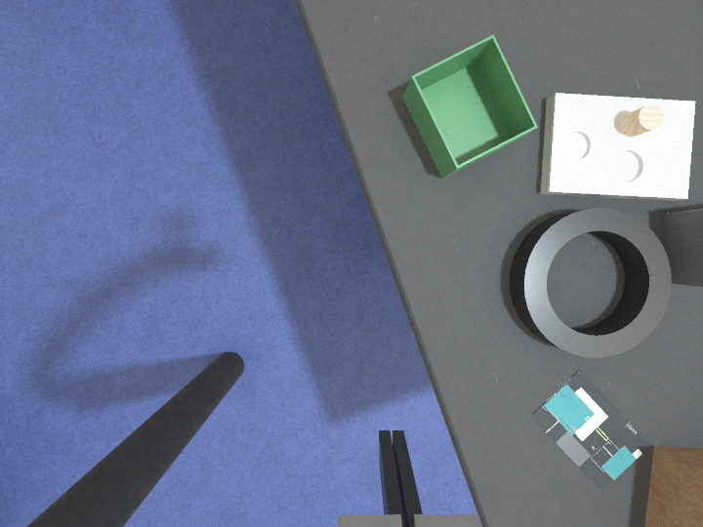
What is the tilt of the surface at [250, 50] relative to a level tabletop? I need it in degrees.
0
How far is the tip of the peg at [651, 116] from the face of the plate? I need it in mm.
18
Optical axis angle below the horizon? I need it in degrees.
87
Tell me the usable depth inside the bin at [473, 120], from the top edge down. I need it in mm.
34
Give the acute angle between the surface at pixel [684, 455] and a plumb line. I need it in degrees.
0
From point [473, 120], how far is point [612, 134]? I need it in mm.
102
